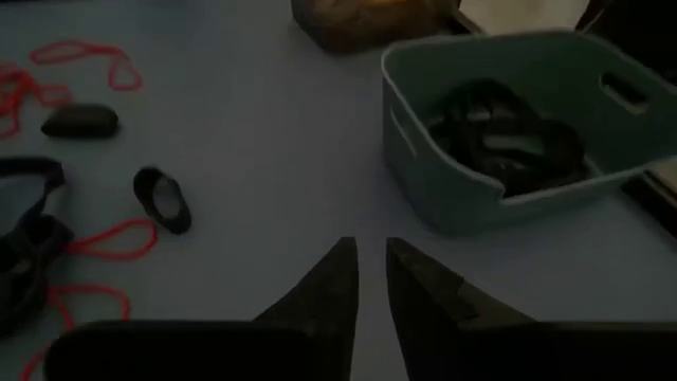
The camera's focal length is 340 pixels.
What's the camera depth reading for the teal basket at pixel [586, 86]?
30.1cm

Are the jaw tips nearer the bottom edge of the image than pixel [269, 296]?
no

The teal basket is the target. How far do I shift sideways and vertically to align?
20.6cm right, 3.8cm up

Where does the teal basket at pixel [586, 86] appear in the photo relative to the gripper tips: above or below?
above

